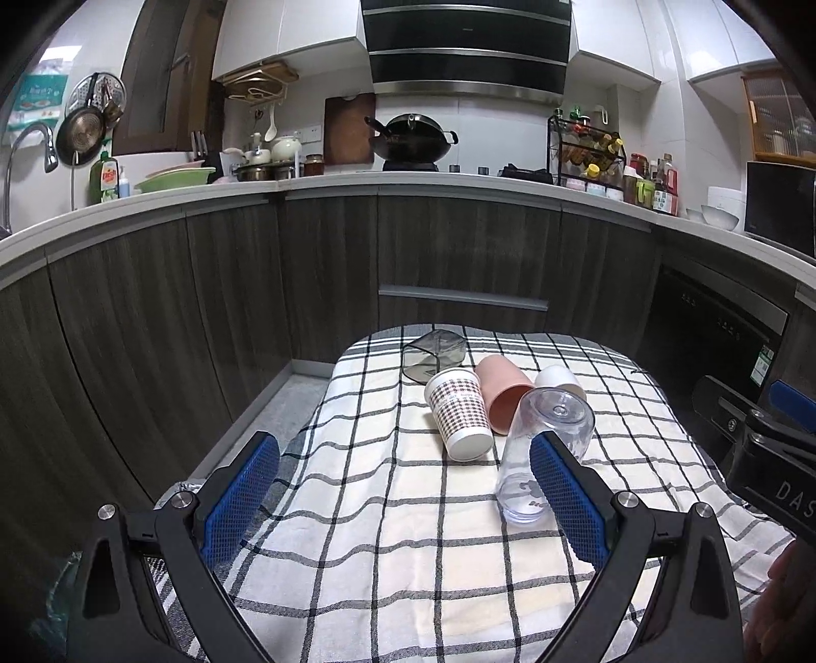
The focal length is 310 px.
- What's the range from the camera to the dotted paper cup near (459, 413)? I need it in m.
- 0.327 meters
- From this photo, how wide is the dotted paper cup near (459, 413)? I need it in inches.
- 2.3 inches
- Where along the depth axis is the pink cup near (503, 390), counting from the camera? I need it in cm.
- 34.6 centimeters
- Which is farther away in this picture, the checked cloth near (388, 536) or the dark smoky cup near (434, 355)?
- The dark smoky cup
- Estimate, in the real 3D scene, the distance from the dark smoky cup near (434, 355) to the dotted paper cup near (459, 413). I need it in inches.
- 7.3 inches
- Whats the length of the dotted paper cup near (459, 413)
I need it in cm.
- 11.1 centimeters
